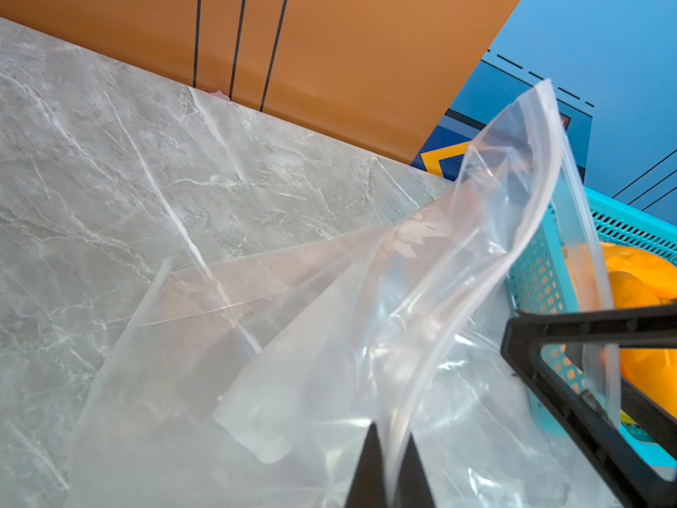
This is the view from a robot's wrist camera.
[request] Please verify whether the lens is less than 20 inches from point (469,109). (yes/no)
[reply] Yes
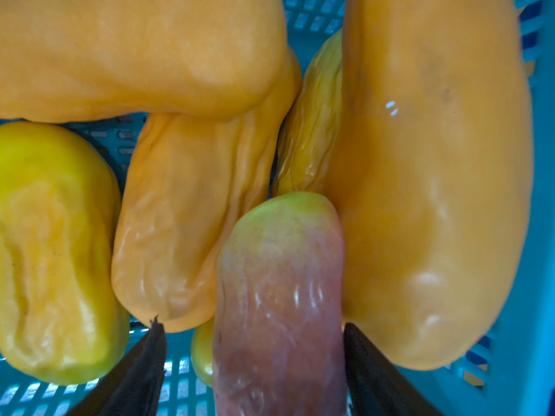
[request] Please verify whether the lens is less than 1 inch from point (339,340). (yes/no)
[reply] No
